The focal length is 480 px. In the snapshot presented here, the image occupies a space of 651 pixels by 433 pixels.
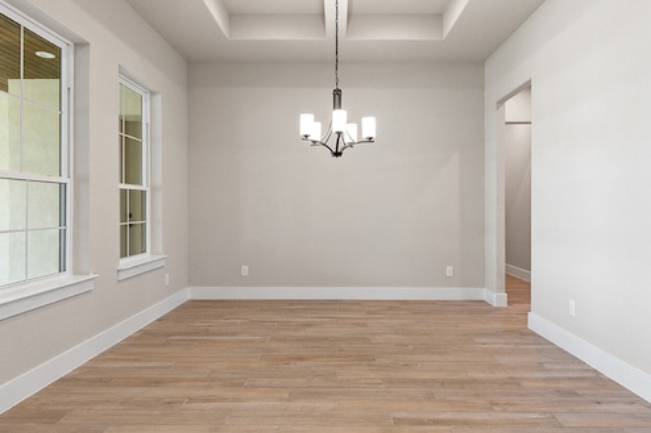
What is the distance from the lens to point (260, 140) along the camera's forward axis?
5.87m

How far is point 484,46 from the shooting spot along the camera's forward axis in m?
5.24

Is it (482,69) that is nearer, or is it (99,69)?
(99,69)

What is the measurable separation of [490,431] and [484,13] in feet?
11.7

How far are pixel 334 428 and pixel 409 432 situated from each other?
1.22ft

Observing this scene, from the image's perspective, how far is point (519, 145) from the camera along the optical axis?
25.7 ft

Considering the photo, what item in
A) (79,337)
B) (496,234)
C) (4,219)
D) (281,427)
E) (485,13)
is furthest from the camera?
(496,234)

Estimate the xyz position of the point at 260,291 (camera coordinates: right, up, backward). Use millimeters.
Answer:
(-799, -920, -5890)

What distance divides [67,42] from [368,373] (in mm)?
3135

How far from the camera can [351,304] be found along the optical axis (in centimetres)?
556

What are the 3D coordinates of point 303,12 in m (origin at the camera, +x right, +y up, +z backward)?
(-0.23, 2.13, -5.00)

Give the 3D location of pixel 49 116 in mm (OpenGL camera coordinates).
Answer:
(-1910, 693, -3322)

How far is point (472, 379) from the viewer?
309 cm

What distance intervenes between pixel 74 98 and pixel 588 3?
12.3 feet

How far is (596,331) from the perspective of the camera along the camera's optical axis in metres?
3.33

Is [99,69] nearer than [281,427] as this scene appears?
No

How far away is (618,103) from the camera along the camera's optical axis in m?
3.07

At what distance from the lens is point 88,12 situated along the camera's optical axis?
11.5 ft

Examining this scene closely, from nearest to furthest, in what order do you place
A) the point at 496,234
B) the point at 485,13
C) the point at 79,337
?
1. the point at 79,337
2. the point at 485,13
3. the point at 496,234

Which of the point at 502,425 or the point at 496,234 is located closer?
the point at 502,425

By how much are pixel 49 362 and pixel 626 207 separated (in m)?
3.73

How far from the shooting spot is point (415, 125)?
583cm

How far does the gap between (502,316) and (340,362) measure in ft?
7.44
